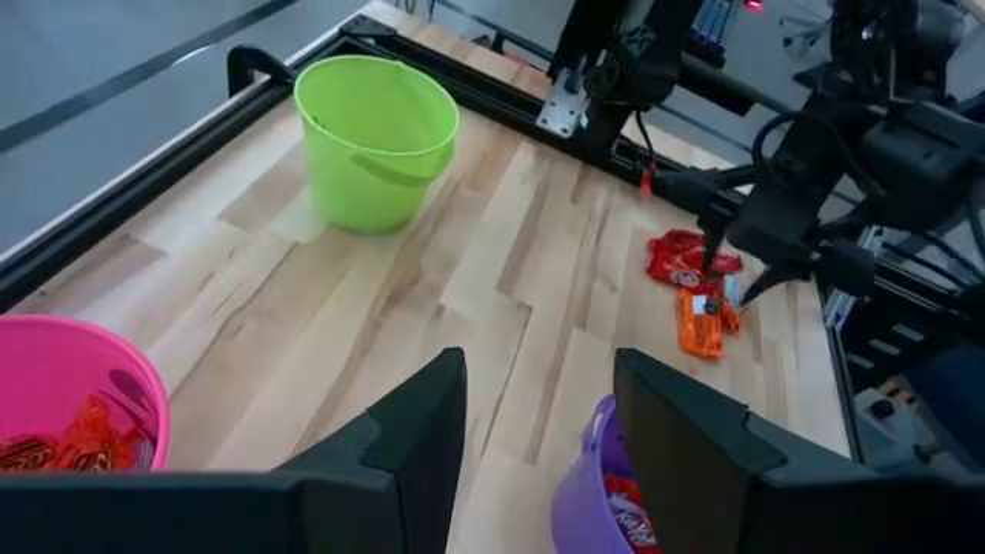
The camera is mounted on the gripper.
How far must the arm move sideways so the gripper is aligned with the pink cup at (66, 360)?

24.3 cm to the left

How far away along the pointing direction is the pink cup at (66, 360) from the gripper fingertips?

13.8 cm

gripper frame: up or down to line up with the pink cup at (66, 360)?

down

